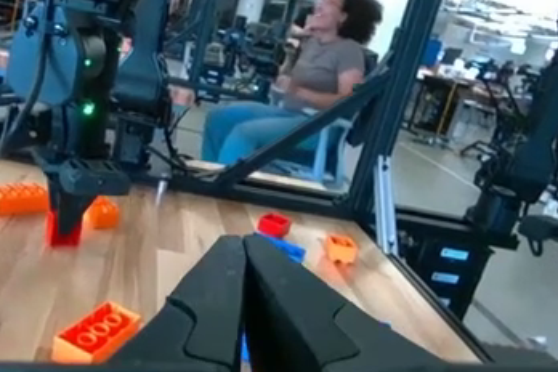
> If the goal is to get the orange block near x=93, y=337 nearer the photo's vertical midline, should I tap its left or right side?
left
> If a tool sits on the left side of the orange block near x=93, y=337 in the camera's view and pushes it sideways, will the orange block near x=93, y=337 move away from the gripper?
no
